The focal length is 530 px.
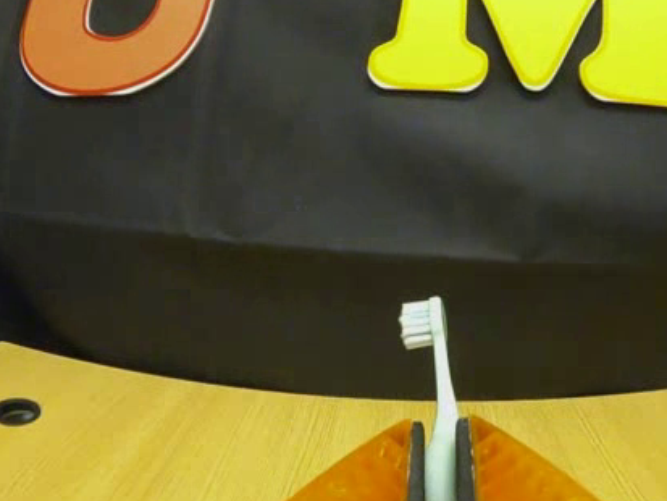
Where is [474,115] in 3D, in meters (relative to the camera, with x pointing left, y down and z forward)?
(-0.119, -0.133, 0.419)

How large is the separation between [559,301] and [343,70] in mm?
309

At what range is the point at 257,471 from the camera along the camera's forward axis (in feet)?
1.18

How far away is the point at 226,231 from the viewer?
0.46 m

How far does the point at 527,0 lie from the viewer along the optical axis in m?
0.39

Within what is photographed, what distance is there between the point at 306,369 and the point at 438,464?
378 mm

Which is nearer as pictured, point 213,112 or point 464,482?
point 464,482

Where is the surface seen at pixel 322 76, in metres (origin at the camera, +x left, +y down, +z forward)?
(0.015, -0.174, 0.437)

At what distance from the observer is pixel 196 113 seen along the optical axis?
0.46 metres

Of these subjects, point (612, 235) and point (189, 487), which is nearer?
point (189, 487)

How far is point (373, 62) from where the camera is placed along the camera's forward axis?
426 millimetres

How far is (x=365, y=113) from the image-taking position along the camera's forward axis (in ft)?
1.43

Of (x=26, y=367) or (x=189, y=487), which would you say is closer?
(x=189, y=487)

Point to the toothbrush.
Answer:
(446,406)

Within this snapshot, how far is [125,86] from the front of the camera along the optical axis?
461 millimetres

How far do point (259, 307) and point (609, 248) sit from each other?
12.89 inches

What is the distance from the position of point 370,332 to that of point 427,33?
311 mm

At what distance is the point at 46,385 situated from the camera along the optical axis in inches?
17.62
